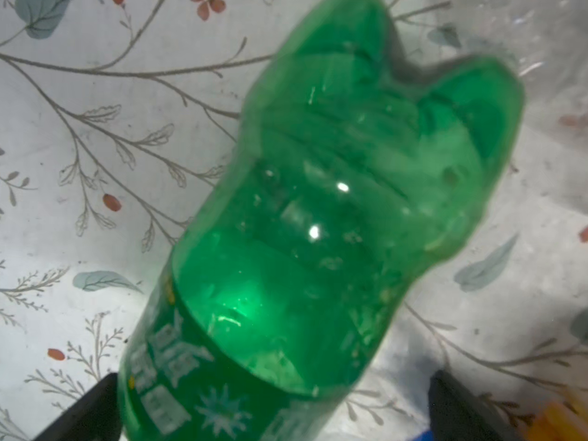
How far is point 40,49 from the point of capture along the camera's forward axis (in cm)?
11.2

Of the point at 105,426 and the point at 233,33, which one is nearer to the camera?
the point at 105,426

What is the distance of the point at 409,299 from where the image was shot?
12.4cm

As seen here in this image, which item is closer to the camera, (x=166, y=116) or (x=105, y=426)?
(x=105, y=426)

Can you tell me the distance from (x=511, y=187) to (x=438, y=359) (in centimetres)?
6.7

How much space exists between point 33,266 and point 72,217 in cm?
3.1

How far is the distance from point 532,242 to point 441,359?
0.175 ft

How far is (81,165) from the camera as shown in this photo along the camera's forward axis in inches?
4.77

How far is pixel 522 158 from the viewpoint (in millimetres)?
110

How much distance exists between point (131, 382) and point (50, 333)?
0.101 meters

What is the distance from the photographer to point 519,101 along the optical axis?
0.340 ft

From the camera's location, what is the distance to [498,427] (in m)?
0.075

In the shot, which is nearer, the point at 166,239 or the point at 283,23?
the point at 283,23

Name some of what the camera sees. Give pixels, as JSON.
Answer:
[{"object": "green bottle", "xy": [310, 232]}]

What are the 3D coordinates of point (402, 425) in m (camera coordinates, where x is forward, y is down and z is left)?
(0.137, 0.081, -0.045)

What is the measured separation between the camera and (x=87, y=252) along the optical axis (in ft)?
0.426

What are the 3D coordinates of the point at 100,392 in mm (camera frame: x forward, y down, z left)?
(82, 43, 52)

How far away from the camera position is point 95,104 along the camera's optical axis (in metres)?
0.115
